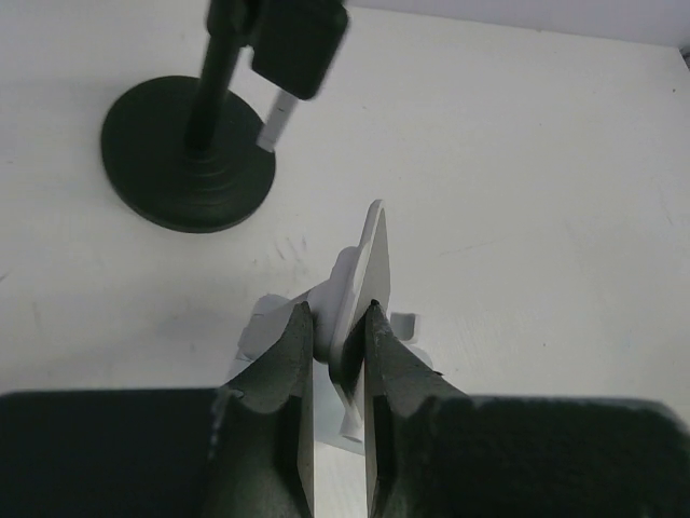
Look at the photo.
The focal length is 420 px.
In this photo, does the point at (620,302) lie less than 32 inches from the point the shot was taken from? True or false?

True.

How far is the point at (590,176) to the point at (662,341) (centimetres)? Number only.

20.5

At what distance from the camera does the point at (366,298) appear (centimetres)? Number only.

13.8

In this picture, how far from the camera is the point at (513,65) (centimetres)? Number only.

49.9

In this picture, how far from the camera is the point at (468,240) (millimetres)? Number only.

386

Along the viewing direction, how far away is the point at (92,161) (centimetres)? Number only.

26.5

